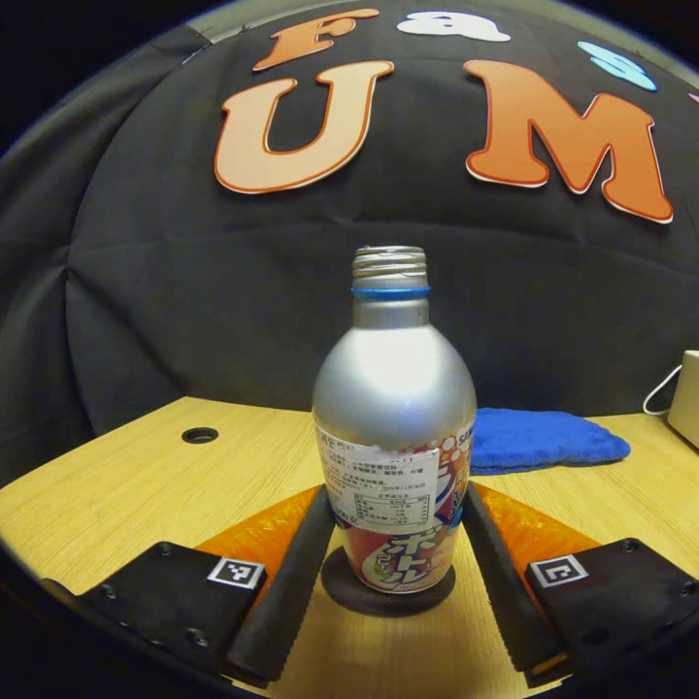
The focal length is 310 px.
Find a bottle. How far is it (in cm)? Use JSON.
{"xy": [394, 386], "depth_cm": 9.3}
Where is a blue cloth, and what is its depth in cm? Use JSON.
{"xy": [528, 440], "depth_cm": 30.1}
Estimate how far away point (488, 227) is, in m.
0.353
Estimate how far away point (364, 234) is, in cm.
36.6
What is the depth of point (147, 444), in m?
0.280
